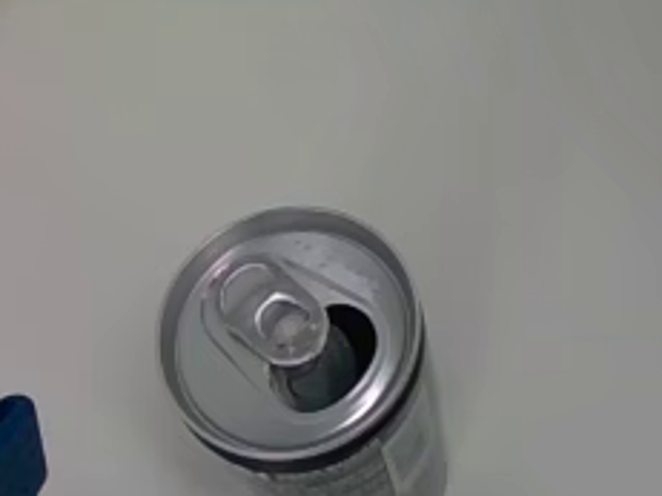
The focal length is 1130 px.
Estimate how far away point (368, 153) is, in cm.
36.1
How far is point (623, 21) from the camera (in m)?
0.385
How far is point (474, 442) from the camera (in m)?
0.307
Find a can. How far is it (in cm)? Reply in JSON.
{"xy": [316, 359], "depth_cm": 22.1}
